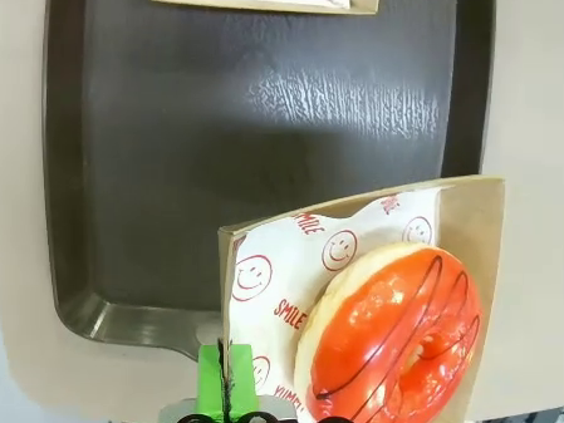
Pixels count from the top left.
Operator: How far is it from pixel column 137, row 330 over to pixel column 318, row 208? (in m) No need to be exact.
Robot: That's roughly 0.21 m.
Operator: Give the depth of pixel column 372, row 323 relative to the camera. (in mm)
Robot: It's about 155 mm away.
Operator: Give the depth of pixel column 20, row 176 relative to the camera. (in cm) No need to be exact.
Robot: About 29 cm.
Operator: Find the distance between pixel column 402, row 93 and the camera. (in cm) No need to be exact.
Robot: The depth is 30 cm.
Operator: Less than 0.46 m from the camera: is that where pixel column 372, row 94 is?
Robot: Yep
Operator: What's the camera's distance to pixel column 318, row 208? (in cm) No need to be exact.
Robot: The camera is 15 cm from pixel column 318, row 208.
